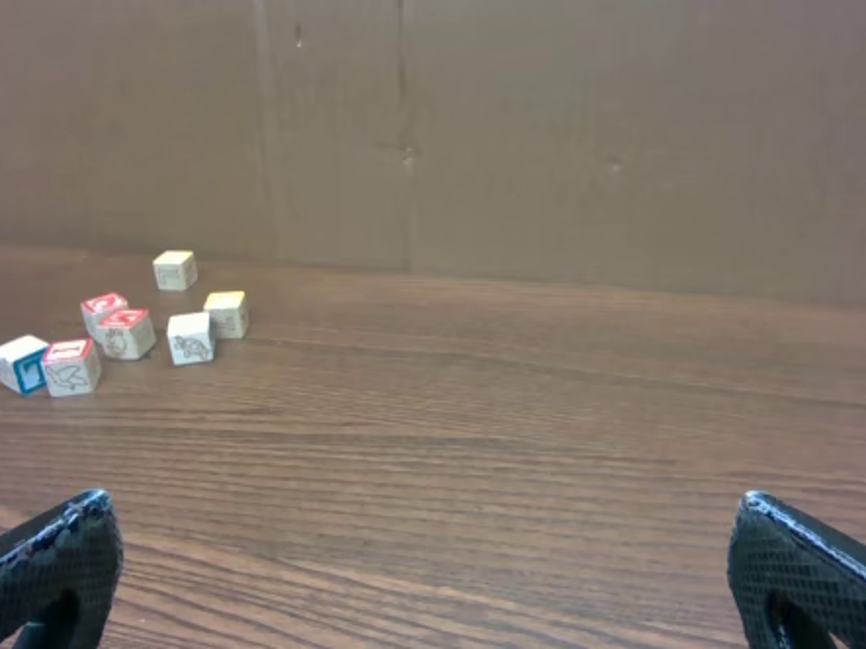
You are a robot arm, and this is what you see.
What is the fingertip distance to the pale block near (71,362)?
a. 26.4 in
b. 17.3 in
b
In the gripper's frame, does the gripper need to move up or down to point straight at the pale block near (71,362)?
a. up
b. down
b
